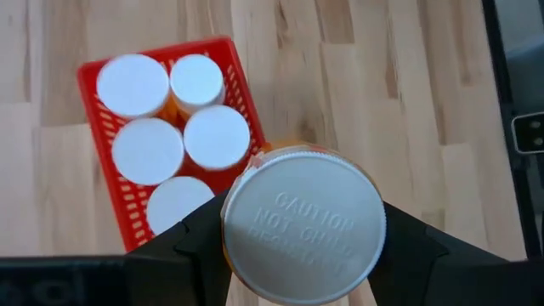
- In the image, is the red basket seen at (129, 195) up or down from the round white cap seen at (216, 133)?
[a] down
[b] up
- a
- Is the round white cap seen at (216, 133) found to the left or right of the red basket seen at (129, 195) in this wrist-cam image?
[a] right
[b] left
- a
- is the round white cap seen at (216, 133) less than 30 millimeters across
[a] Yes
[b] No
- b
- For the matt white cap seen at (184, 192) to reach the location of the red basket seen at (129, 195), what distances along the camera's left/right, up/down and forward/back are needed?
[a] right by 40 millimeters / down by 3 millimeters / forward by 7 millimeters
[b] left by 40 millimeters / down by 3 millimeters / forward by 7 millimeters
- b
